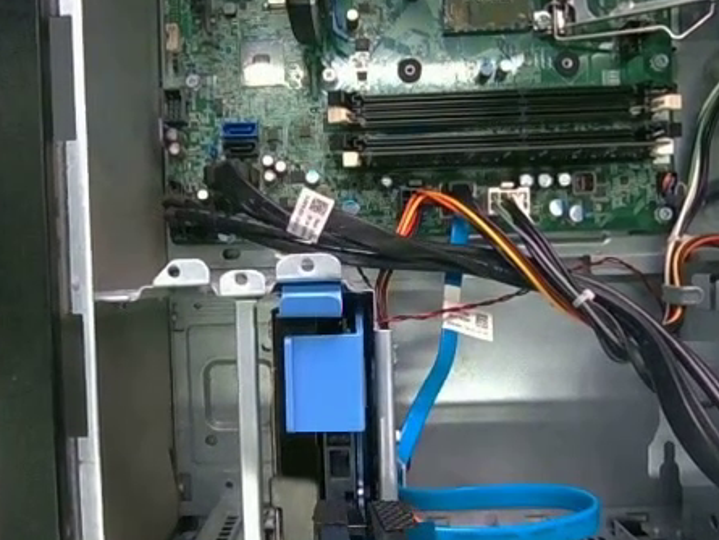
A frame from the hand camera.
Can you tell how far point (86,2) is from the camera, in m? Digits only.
0.168
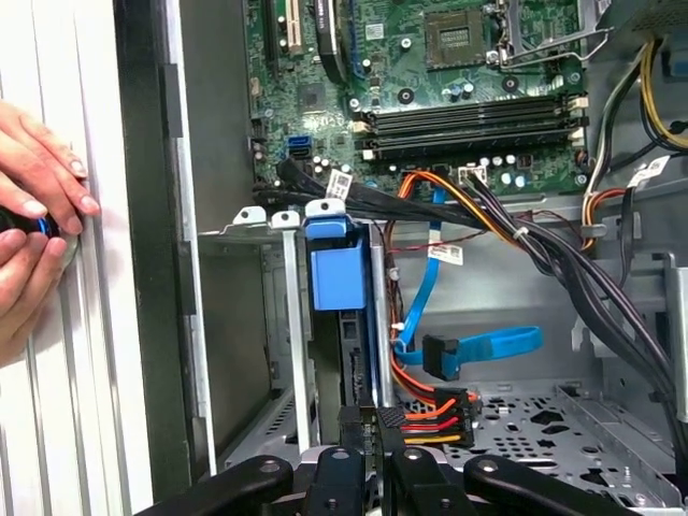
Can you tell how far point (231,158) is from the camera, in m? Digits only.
0.276
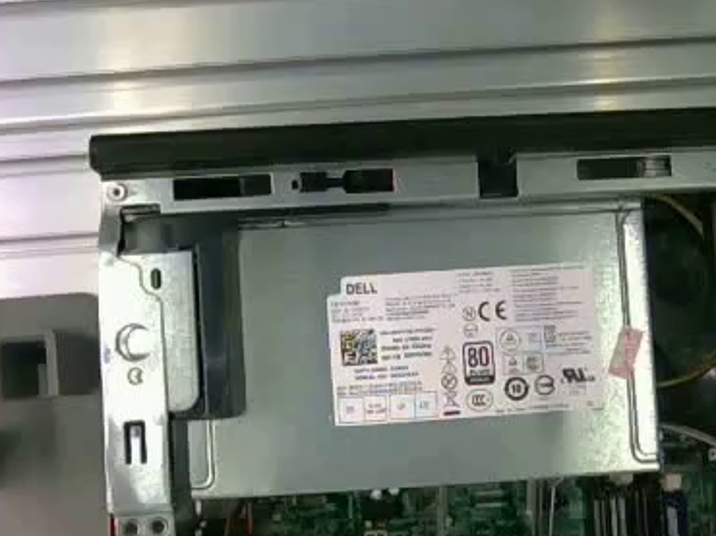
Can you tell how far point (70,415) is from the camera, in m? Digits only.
0.361
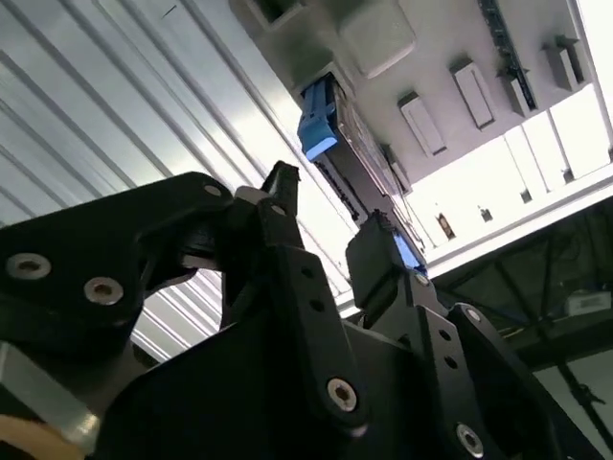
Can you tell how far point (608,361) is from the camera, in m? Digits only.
1.609
